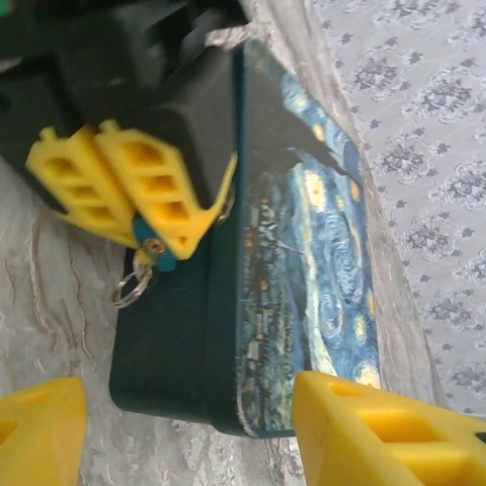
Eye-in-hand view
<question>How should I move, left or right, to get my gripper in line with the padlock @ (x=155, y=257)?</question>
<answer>Going by the photo, left.</answer>
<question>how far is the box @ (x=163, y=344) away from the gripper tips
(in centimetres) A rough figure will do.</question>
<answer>Something like 7 cm.</answer>
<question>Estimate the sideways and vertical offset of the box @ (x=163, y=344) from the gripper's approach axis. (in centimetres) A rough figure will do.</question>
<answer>It's 1 cm left and 3 cm down in the gripper's frame.</answer>
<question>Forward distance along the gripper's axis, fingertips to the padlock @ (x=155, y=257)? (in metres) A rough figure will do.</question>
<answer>0.06 m.</answer>
